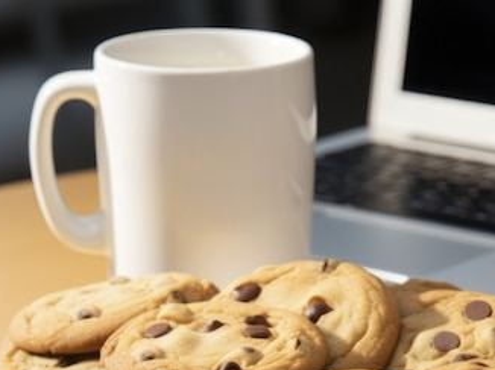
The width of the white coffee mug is 12 centimetres.
